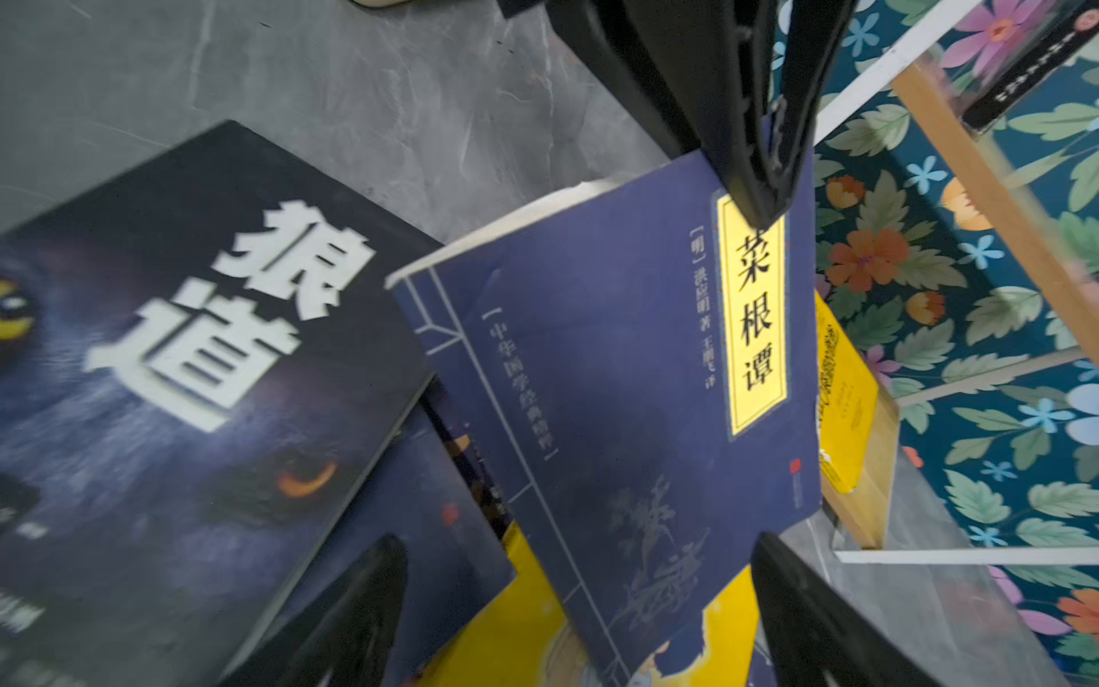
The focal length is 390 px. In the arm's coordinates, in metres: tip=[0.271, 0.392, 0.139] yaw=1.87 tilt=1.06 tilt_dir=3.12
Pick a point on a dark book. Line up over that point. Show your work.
Dark book: at (414, 502)
Going straight down, the gripper lands at: (532, 553)
Offset right in the image ≈ -0.023 m
Offset up in the image ≈ 0.018 m
Image right, in the arm's axes = (cos(yaw), sin(yaw)) = (cos(1.87), sin(1.87)) = (-0.295, 0.956)
Image up, in the arm's axes = (-sin(yaw), cos(yaw)) = (-0.956, -0.295)
Move = offset right × image right + offset up × image up = -0.023 × (-0.295, 0.956) + 0.018 × (-0.956, -0.295) = (-0.010, -0.027) m
Target = tip + move = (0.271, 0.392) + (-0.010, -0.027) = (0.261, 0.365) m
Length of the move = √((-0.010)² + (-0.027)²) = 0.029 m
Lined up before moving (within 0.02 m)? 0.029 ≥ 0.02, so no
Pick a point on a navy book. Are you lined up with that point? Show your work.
Navy book: at (612, 320)
Going straight down, the gripper lands at: (532, 553)
Offset right in the image ≈ 0.001 m
Offset up in the image ≈ 0.051 m
Image right, in the arm's axes = (cos(yaw), sin(yaw)) = (cos(1.87), sin(1.87)) = (-0.295, 0.956)
Image up, in the arm's axes = (-sin(yaw), cos(yaw)) = (-0.956, -0.295)
Move = offset right × image right + offset up × image up = 0.001 × (-0.295, 0.956) + 0.051 × (-0.956, -0.295) = (-0.049, -0.014) m
Target = tip + move = (0.271, 0.392) + (-0.049, -0.014) = (0.222, 0.378) m
Length of the move = √((-0.049)² + (-0.014)²) = 0.051 m
Lined up (within 0.02 m)? 0.051 ≥ 0.02, so no
